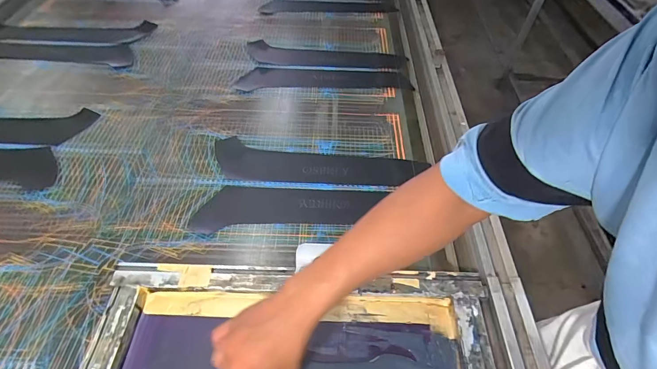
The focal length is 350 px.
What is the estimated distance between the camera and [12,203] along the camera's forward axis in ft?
2.042

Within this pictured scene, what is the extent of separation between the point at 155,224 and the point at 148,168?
0.138 meters

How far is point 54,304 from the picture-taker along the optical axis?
517 mm

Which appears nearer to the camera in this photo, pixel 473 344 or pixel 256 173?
pixel 473 344

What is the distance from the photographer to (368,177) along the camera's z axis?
2.260 feet

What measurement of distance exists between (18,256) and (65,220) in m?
0.082

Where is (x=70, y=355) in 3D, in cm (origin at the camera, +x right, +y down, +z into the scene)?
(-35.2, 23.3, 47.5)

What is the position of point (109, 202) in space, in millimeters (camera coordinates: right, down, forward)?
(-397, 33, 632)

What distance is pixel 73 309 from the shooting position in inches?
20.19

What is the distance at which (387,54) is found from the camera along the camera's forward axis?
0.960 metres

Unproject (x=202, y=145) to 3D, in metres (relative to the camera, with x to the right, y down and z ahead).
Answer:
(-0.263, -0.081, 0.725)

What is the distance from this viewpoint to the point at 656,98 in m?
0.211

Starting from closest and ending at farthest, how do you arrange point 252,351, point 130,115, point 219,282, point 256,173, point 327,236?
point 252,351 < point 219,282 < point 327,236 < point 256,173 < point 130,115

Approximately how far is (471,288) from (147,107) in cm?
76.0

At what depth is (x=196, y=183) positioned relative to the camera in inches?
26.21

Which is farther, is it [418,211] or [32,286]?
[32,286]

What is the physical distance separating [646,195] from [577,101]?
0.077 meters

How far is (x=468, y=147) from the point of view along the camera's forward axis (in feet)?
1.098

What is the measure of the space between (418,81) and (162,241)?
668mm

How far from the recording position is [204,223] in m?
0.606

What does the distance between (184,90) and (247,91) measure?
0.508ft

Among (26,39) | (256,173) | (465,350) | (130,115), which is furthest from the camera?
(26,39)
